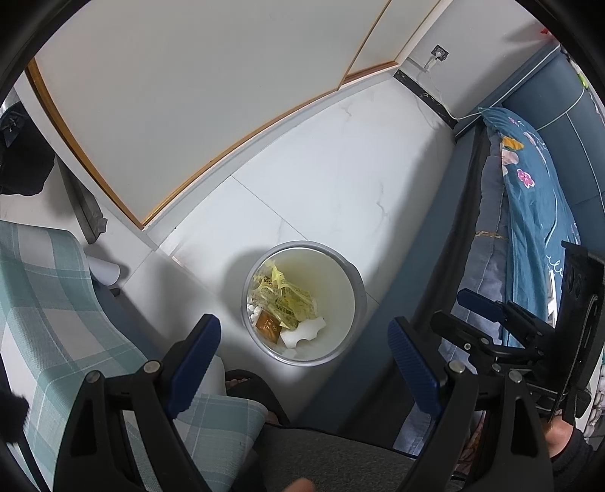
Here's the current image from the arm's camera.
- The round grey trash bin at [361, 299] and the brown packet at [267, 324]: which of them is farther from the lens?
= brown packet
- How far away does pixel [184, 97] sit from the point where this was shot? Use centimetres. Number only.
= 24.1
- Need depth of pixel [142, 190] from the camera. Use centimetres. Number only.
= 31.9
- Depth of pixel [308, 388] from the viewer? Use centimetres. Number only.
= 51.0
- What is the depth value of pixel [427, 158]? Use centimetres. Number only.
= 86.2
